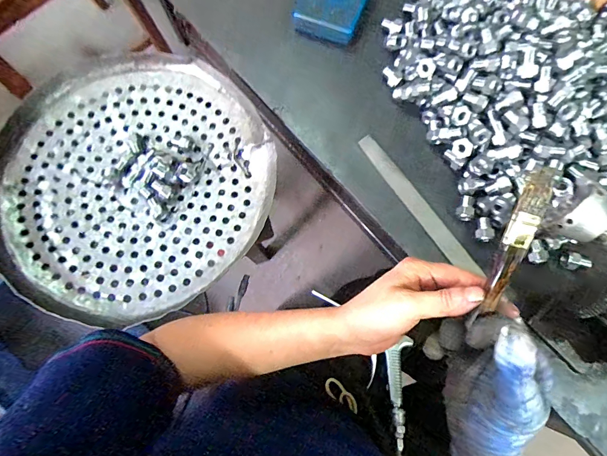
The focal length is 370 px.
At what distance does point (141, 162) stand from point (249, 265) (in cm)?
51.6

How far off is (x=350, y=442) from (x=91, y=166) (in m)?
0.542

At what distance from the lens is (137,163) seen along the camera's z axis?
1.784 ft

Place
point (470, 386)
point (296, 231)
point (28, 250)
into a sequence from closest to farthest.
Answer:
point (470, 386) → point (28, 250) → point (296, 231)

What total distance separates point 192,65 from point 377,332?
49.3 cm

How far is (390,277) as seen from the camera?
0.303 meters

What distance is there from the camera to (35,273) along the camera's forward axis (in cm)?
50.5

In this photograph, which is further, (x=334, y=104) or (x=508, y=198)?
(x=334, y=104)

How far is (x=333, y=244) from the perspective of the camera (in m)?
1.062

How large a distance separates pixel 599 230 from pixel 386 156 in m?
0.258

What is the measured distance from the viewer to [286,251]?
1.051 m

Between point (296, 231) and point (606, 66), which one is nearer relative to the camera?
point (606, 66)

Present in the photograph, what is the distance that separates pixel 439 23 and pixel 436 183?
0.236m

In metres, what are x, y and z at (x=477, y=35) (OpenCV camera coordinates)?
(0.217, -0.240, 0.449)

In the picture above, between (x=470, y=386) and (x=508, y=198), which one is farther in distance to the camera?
(x=508, y=198)

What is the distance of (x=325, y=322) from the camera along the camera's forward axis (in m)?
0.305

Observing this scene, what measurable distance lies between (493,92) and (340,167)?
207 mm

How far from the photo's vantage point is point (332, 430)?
506 mm

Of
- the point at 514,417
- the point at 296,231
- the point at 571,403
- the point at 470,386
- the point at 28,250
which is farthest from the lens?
the point at 296,231

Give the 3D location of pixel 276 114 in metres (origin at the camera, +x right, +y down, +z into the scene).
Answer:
(-0.037, -0.161, 0.526)

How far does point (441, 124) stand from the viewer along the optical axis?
481 millimetres

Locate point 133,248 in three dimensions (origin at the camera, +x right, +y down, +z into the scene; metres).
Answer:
(-0.234, 0.029, 0.524)

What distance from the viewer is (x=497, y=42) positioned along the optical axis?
1.437 ft
